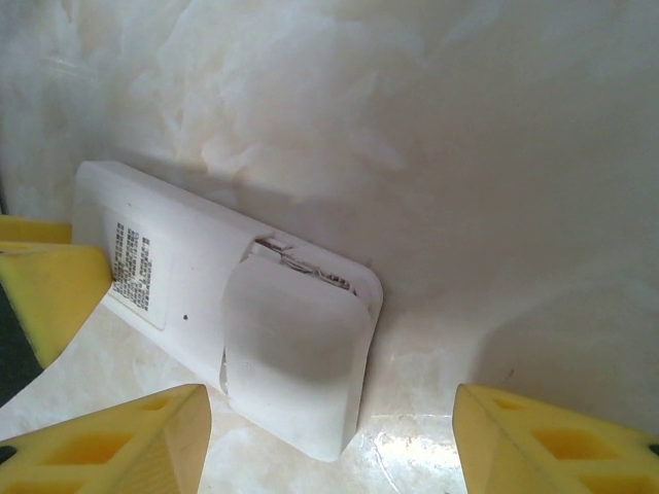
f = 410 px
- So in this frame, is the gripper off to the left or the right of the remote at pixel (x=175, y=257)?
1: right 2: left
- 1
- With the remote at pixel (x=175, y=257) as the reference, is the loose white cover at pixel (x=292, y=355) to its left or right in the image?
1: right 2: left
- 1
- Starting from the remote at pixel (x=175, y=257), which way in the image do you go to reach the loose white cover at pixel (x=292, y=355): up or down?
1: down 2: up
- 1
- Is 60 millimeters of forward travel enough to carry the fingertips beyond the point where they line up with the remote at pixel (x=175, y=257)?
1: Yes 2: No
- 1
